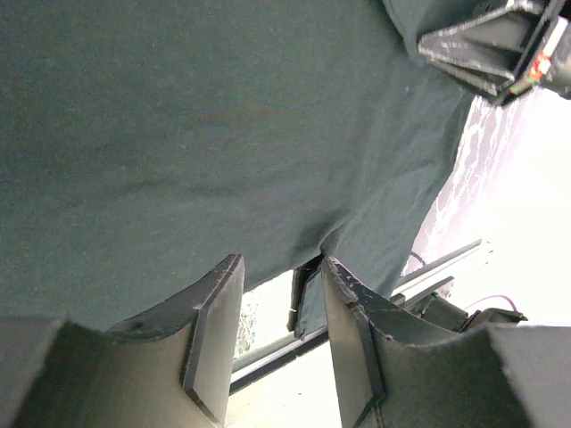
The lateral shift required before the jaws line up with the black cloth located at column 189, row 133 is 5.7 cm left.
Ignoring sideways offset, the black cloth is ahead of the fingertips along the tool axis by 9.0 cm.
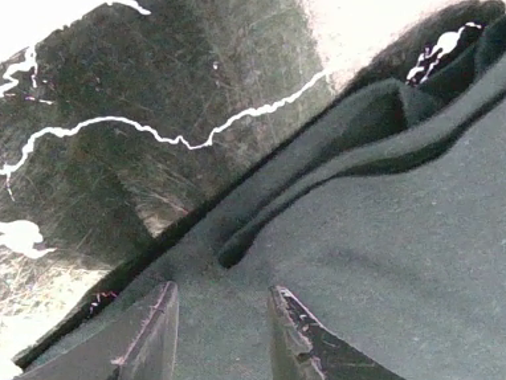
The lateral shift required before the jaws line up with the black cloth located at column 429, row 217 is 6.8 cm right.
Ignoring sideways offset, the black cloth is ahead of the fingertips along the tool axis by 3.2 cm.
